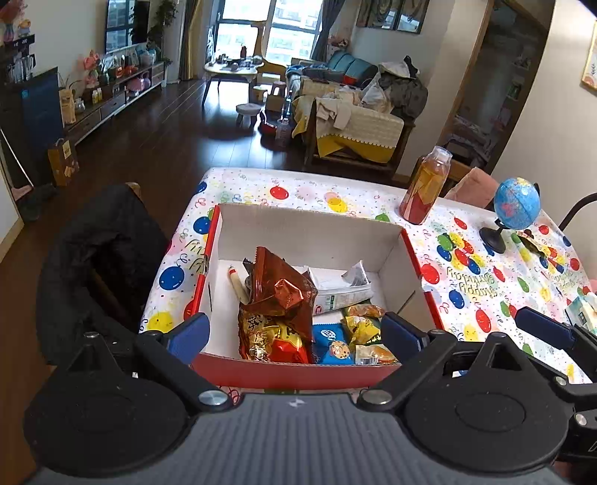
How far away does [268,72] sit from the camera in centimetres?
384.8

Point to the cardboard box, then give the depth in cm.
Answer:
(310, 228), 39.9 cm

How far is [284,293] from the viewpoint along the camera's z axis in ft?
0.888

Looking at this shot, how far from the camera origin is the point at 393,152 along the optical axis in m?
2.055

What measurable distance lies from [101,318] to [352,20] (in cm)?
490.1

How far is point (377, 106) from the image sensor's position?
193.2 cm

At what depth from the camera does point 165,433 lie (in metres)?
0.043

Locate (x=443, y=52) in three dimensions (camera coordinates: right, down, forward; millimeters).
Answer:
(1141, -1513, 1526)

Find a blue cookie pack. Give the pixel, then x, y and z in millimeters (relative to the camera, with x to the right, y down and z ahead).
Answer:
[332, 345], at (44, 115, 317)

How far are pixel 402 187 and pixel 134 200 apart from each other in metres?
2.143

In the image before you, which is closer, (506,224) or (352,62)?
(506,224)

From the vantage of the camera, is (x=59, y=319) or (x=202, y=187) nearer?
(x=59, y=319)

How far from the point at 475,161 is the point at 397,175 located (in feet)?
4.900

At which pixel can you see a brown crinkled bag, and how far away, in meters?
[280,291], 0.269 meters

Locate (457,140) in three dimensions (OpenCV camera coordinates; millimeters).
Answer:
(2054, -1375, 2935)

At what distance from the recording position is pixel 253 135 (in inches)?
98.41

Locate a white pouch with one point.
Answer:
[340,287]

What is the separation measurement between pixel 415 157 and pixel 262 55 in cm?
313.3

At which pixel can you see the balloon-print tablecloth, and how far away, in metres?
[485, 276], 0.530 metres

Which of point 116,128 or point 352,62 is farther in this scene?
point 352,62

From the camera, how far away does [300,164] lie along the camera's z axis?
2.221 m

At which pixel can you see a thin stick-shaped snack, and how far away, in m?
(237, 284), 0.396 m

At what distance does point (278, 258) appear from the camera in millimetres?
297
